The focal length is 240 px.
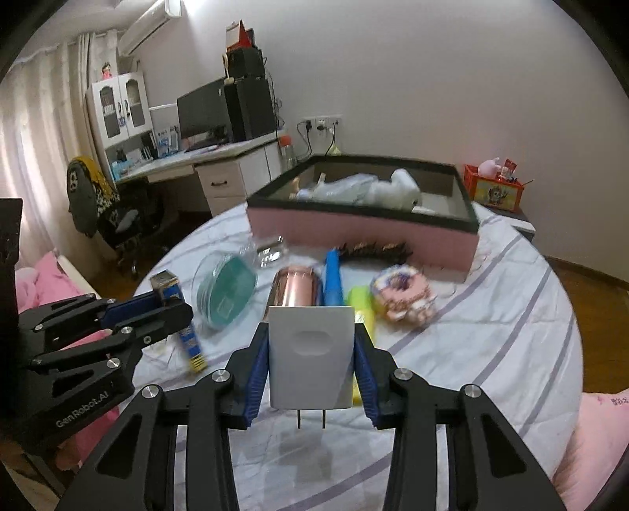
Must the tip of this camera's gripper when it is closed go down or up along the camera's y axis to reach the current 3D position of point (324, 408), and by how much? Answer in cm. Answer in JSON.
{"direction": "down", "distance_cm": 2.7}

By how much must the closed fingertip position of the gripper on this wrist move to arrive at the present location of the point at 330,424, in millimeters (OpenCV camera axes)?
(12, 62, 2)

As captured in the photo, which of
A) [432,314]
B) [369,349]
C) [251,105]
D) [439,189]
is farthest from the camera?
[251,105]

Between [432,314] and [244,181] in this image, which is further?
[244,181]

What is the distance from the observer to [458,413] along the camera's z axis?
5.7 cm

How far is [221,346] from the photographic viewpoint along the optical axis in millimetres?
190

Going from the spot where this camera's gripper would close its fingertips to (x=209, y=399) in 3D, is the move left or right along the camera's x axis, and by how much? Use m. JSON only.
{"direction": "left", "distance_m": 0.032}

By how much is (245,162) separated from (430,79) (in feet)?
3.589

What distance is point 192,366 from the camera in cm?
16.2

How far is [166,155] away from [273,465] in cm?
237.7

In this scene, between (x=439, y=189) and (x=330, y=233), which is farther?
(x=439, y=189)

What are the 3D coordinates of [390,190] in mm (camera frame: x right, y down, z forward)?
(88, -86, 247)

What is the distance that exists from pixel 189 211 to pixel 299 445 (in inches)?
101.20

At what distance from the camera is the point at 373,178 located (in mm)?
291

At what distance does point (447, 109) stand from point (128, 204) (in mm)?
2267

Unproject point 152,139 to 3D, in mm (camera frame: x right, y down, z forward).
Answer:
(-1533, -1268, 1742)

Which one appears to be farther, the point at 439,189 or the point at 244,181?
the point at 244,181

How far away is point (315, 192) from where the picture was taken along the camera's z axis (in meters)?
0.277

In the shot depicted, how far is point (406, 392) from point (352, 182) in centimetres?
26.3

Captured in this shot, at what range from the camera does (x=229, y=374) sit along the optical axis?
7.5 cm

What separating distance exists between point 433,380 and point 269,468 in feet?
0.407

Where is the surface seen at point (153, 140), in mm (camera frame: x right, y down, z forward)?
(-1523, -1253, 1755)

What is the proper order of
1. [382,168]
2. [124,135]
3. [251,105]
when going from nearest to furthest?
[382,168], [251,105], [124,135]

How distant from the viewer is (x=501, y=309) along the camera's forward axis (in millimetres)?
175

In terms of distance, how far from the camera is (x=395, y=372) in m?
0.074

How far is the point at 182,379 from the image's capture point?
0.537 ft

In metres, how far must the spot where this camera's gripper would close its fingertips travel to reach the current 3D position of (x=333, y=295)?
0.061
